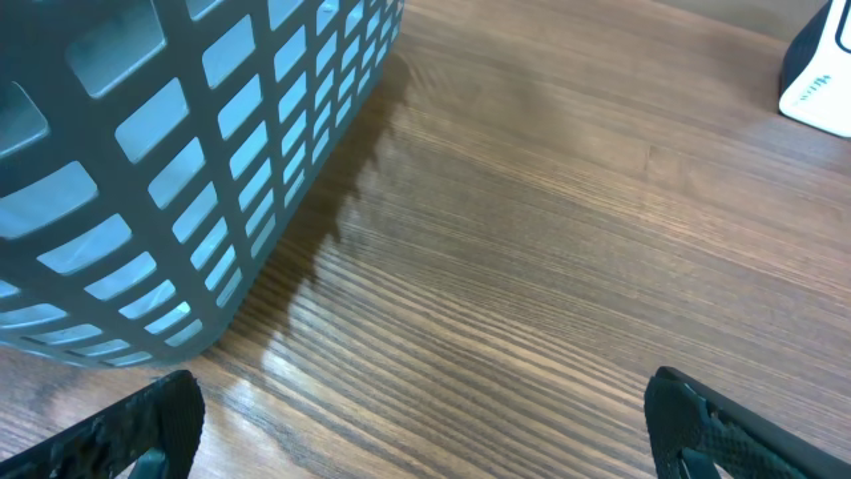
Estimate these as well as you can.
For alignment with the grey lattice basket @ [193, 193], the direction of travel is left.
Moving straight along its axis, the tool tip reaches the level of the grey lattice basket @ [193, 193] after 70 millimetres.
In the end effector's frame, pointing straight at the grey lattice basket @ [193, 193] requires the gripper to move up.
